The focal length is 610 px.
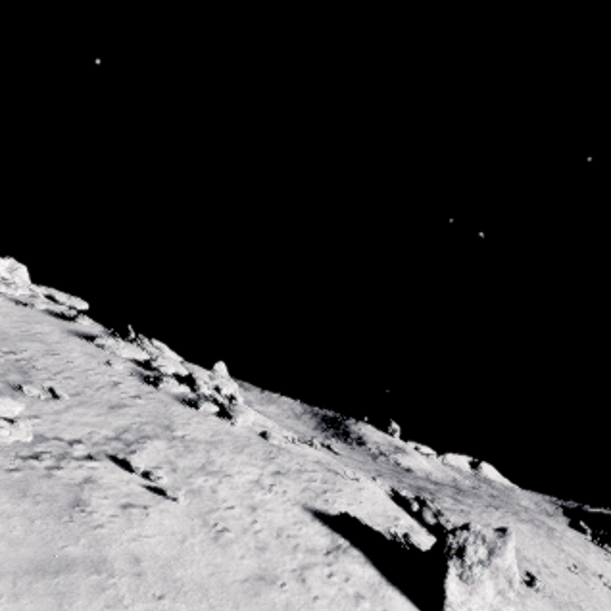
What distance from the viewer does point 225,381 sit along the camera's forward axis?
26.3m

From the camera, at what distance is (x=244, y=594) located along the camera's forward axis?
11936mm

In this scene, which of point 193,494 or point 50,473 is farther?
point 193,494

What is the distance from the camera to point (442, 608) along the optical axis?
15.3 metres

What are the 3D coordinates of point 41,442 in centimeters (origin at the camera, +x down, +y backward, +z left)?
(338, -1475, 617)

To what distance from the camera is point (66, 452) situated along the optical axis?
14824 mm

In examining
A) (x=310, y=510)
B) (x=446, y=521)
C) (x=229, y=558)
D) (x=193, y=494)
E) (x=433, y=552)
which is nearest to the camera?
(x=229, y=558)

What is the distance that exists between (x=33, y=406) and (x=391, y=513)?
40.5 ft

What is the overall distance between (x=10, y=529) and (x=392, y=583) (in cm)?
996

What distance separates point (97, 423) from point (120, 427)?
0.68 meters

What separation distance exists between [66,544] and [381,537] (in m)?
10.8

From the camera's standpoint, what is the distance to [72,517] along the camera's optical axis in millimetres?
12035

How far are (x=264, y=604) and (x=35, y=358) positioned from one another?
38.4 ft

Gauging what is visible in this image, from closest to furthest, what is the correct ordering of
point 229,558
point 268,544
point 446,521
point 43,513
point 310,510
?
point 43,513
point 229,558
point 268,544
point 310,510
point 446,521

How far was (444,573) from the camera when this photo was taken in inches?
634

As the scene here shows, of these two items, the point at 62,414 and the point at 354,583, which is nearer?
the point at 354,583

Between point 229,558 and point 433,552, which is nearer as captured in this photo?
point 229,558

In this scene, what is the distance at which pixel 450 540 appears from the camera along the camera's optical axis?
55.2 feet

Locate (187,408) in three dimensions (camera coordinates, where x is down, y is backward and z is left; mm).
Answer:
(3905, -22291, 4191)

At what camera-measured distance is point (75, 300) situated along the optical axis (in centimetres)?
2832

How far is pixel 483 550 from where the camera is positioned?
16.9 m

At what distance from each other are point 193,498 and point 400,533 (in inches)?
325

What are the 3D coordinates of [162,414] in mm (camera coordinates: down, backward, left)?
(3756, -20380, 4642)
